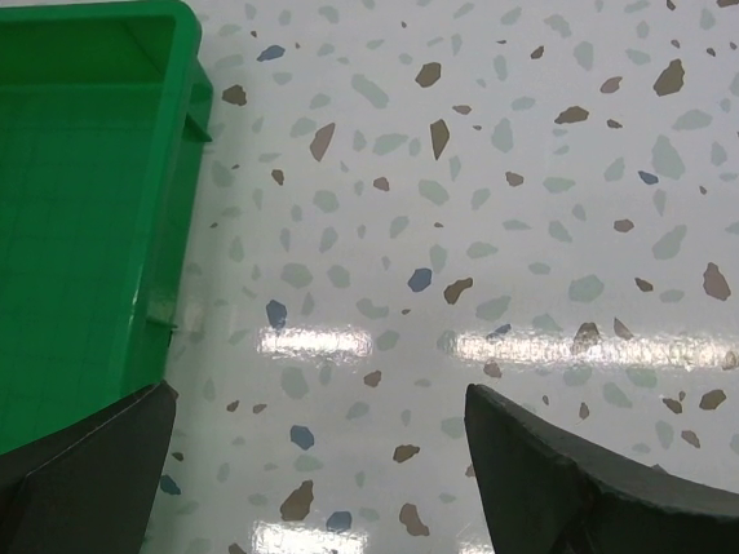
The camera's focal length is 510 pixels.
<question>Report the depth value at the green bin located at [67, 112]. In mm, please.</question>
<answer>roughly 363 mm</answer>
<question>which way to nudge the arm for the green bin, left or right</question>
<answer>left</answer>
